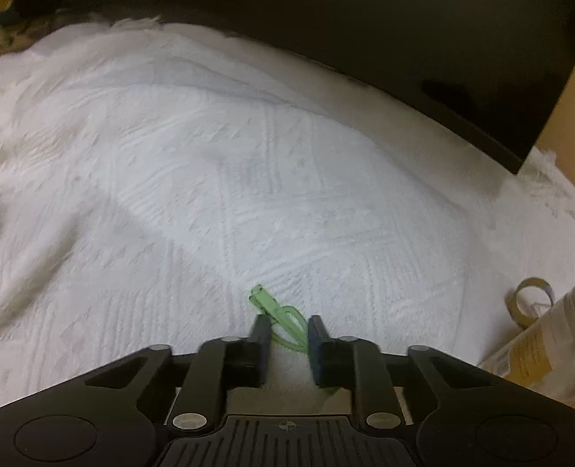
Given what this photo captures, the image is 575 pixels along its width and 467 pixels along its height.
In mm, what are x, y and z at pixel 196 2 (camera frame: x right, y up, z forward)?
(-117, 299, 329)

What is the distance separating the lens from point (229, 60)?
332 millimetres

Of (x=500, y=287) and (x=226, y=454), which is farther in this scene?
(x=500, y=287)

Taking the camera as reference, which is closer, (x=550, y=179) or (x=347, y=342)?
(x=347, y=342)

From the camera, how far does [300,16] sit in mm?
296

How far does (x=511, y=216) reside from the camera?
326mm

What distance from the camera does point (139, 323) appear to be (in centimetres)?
15.0

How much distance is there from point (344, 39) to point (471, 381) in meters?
0.330

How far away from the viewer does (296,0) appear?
0.944 feet

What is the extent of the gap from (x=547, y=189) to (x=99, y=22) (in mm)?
708

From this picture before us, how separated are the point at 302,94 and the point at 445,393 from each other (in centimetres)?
32.9

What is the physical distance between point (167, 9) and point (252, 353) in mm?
455

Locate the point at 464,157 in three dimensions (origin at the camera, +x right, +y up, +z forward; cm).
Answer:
(20.2, 8.9, 32.7)

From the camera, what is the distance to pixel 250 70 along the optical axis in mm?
331

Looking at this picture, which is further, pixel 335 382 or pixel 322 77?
pixel 322 77

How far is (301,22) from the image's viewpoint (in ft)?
0.984

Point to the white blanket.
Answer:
[240, 176]

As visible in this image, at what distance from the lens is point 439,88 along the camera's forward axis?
0.278 metres
